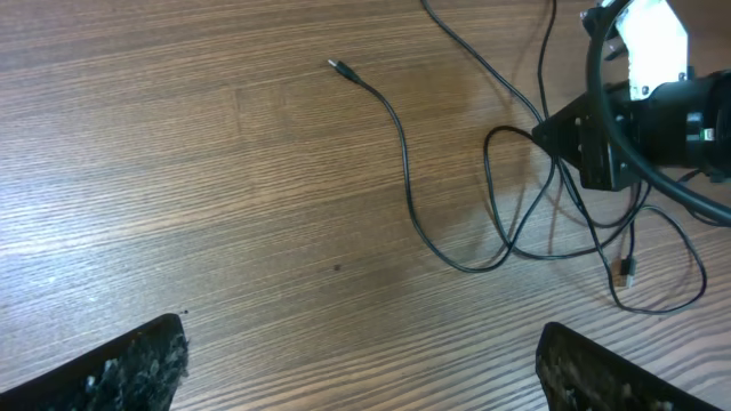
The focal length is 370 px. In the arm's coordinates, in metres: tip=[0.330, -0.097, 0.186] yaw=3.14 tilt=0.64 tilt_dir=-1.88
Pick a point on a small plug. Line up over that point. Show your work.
Small plug: at (340, 67)
Spot straight below the gripper: (308, 285)
Gap right in the picture ≈ 0.022 m
Gap up in the picture ≈ 0.182 m
Picture right, in the arm's axes = (cos(yaw), sin(yaw)) = (cos(3.14), sin(3.14)) = (-1.000, 0.002)
Picture up, in the arm's axes = (-sin(yaw), cos(yaw)) = (-0.002, -1.000)
Move = gap right · picture right + gap up · picture up = 0.022 · (-1.000, 0.002) + 0.182 · (-0.002, -1.000) = (-0.022, -0.182) m
Target = tip + move = (0.330, -0.097) + (-0.022, -0.182) = (0.308, -0.279) m
Distance to move = √((-0.022)² + (-0.182)²) = 0.183 m
Lined up already (within 0.02 m)? 0.183 ≥ 0.02, so no
